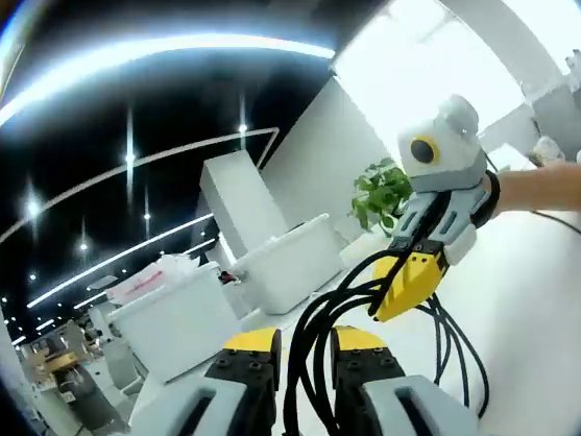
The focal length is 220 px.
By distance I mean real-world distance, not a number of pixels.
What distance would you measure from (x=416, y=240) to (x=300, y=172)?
371.0 cm

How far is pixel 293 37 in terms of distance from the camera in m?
1.851

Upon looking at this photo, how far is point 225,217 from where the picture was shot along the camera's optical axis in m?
3.104

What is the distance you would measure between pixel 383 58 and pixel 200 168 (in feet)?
10.995

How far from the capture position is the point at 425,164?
0.163m

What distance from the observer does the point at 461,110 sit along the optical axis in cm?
12.4

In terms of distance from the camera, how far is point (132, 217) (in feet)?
11.502

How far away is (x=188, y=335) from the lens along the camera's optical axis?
55.7cm

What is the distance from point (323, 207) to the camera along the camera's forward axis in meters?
3.610

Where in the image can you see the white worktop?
[550,322]

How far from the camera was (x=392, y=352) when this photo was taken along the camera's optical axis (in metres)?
0.244

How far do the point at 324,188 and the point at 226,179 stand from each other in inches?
60.01

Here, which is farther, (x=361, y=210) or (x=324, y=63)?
(x=324, y=63)

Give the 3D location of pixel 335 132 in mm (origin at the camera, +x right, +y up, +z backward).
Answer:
(618, 1203, -2895)

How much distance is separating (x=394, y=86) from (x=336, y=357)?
272.8 cm

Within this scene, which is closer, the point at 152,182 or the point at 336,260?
the point at 336,260

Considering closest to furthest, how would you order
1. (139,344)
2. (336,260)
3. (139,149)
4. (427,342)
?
(427,342) → (139,344) → (336,260) → (139,149)

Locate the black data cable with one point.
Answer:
[315, 322]

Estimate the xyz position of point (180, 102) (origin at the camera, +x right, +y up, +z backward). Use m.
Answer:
(-1.305, 1.339, -2.086)
